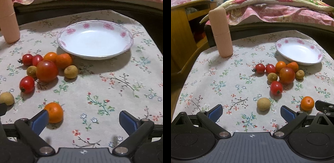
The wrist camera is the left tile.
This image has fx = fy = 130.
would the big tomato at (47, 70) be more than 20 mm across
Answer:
yep
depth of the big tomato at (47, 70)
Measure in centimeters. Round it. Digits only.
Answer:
23
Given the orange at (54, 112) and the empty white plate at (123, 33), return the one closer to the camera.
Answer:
orange
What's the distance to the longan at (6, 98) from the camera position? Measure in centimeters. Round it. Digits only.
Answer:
20
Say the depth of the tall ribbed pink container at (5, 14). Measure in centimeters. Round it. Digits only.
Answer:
29
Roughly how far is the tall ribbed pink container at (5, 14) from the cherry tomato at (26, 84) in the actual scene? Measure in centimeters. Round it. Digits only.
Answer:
26
